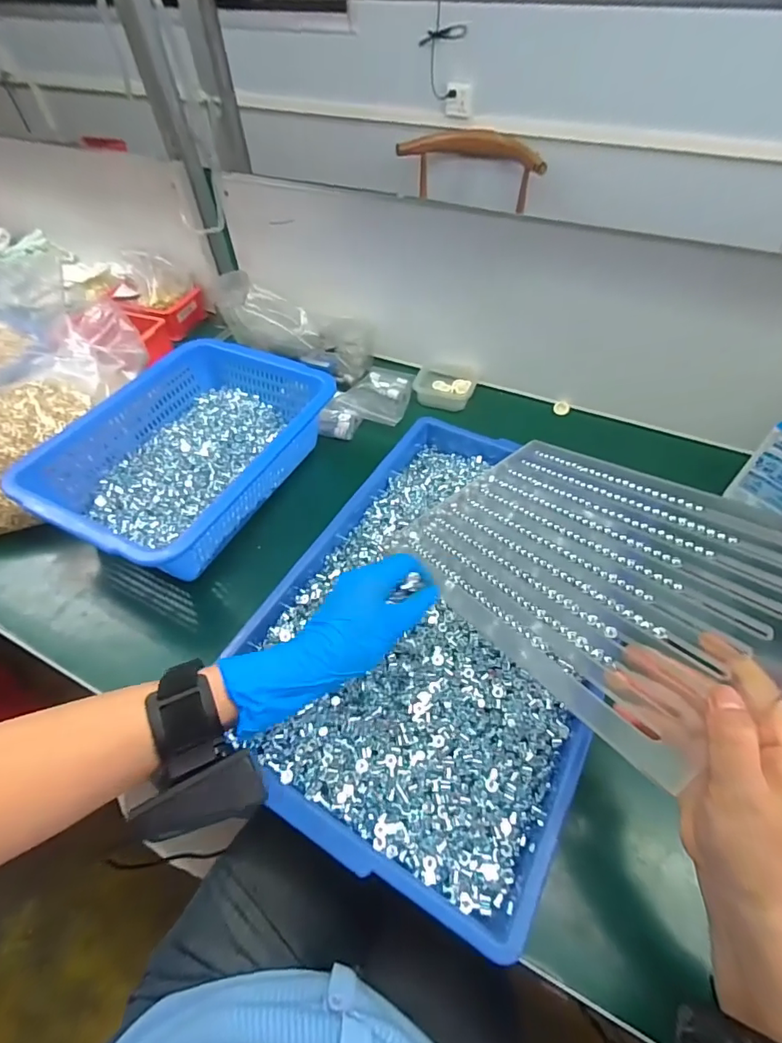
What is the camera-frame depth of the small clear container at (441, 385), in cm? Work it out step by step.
Edge pixels: (412, 387), (475, 387)
True size across the line of sight ≈ 8.8 cm
Apparent size = 475 - 412 = 63 px
Focal length ≈ 480 px
Distance from the camera = focal length · true size / apparent size = 480 · 8.8 / 63 = 67.0 cm
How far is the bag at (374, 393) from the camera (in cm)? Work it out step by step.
Edge pixels: (336, 397), (411, 397)
True size across the line of sight ≈ 10.5 cm
Apparent size = 411 - 336 = 75 px
Distance from the camera = focal length · true size / apparent size = 480 · 10.5 / 75 = 67.2 cm
